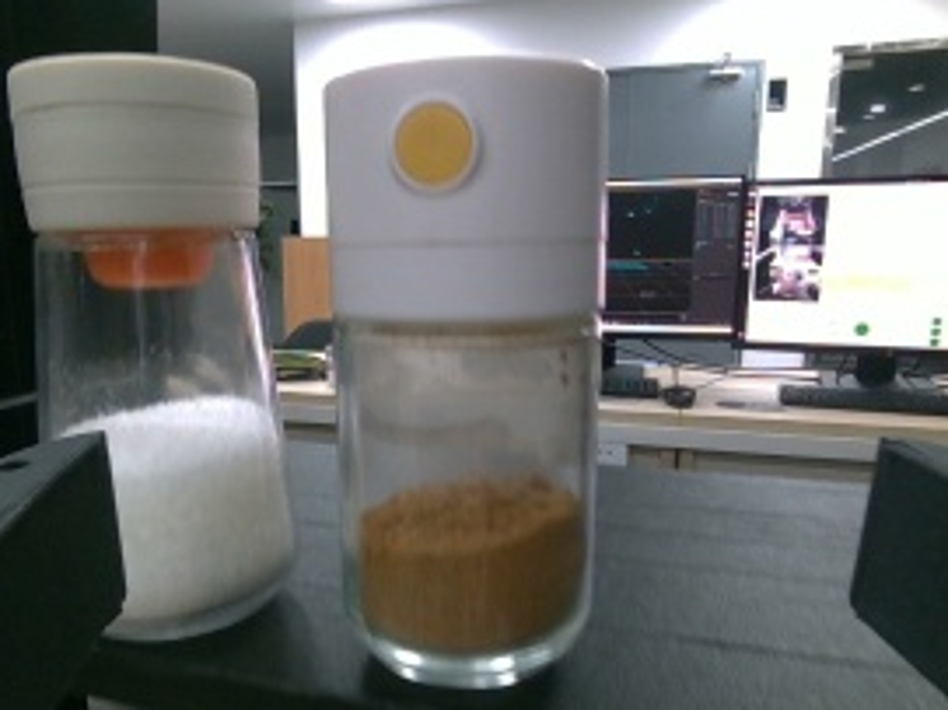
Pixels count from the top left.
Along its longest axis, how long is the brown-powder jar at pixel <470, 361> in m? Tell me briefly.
0.134m or so.

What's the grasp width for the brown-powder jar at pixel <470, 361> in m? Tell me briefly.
The brown-powder jar at pixel <470, 361>: about 0.060m.

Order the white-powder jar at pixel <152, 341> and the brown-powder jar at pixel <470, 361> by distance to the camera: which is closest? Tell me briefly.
Pretty sure it's the brown-powder jar.

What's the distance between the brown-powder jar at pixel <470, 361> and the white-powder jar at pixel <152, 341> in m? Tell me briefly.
It's about 0.085m.

